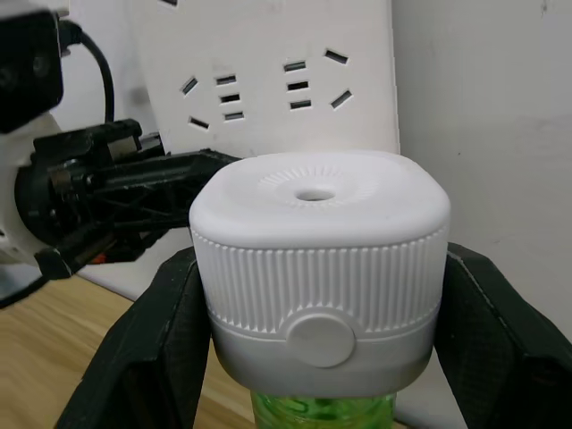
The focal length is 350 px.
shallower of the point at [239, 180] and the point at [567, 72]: the point at [239, 180]
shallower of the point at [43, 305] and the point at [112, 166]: the point at [112, 166]
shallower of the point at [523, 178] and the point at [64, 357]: the point at [523, 178]
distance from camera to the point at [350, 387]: 7.2 cm
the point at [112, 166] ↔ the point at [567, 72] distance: 18.6 cm
